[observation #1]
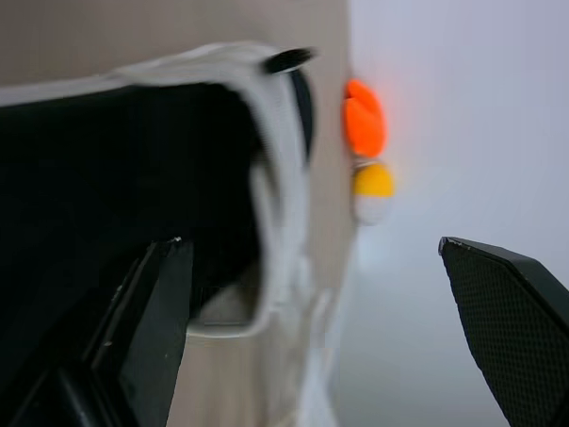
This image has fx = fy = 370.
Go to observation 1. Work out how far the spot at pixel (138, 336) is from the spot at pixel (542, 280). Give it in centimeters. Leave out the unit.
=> 7.5
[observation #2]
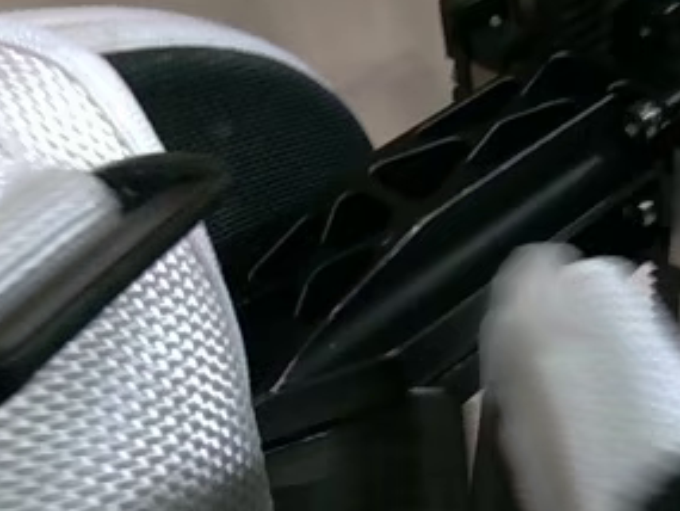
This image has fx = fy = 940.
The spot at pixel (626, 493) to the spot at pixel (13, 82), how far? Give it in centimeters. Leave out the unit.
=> 5.7
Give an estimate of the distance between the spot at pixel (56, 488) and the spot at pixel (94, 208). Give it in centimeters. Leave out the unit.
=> 2.0
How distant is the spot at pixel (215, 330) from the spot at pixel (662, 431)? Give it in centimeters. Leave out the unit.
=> 3.5
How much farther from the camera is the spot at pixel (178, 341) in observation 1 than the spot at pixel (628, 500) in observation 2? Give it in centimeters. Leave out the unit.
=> 2.5
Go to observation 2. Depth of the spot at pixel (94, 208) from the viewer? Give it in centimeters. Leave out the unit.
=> 7.0
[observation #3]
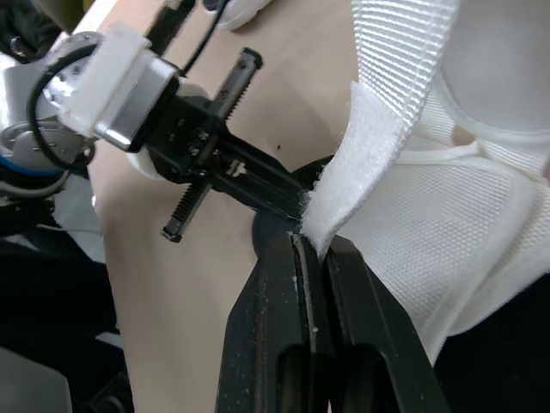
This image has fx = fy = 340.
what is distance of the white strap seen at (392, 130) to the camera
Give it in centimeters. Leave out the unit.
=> 6.5
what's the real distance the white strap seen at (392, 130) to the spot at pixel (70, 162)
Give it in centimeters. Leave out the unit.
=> 23.9
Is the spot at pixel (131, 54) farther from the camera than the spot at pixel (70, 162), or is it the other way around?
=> spot at pixel (70, 162)
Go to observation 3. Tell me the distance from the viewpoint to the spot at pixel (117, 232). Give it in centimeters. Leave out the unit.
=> 31.7
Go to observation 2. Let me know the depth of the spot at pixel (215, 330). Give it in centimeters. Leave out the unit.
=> 7.4
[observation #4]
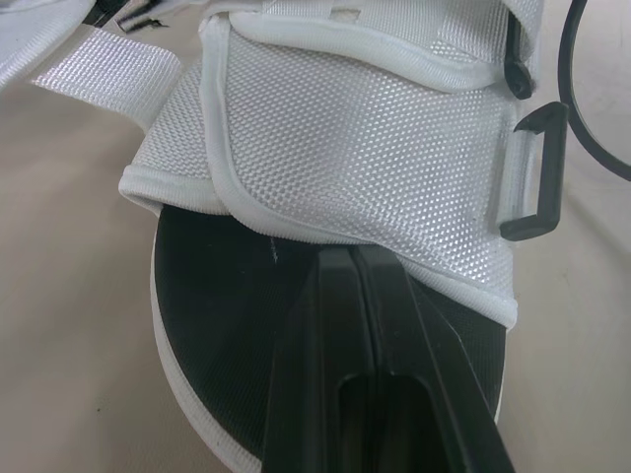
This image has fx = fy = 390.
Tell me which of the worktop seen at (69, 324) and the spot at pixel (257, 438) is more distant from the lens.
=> worktop seen at (69, 324)
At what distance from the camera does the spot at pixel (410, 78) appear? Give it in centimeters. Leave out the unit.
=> 10.8
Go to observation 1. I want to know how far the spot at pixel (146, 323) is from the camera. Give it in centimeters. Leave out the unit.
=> 6.5
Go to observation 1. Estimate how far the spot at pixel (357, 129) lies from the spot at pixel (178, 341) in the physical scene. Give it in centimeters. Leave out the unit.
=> 50.6
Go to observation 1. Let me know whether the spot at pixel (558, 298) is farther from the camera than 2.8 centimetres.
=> Yes.
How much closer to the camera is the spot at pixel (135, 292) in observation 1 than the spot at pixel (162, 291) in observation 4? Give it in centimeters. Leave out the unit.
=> 2.9
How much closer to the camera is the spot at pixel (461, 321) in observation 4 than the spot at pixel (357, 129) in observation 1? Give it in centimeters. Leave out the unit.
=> 45.7
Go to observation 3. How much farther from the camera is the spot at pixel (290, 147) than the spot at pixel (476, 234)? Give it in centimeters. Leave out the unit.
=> 10.0
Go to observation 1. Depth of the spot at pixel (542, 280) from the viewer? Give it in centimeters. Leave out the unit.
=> 7.0
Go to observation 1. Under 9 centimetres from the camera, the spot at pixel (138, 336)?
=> Yes.
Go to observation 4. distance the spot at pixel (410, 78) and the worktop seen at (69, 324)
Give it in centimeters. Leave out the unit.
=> 11.8
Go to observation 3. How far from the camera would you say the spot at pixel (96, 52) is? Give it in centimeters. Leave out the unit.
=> 13.3
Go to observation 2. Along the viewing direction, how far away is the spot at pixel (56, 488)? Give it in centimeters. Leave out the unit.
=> 6.5
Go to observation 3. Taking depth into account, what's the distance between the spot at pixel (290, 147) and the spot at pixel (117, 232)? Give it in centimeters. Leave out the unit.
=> 19.2
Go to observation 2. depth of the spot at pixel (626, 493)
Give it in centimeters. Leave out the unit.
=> 6.3
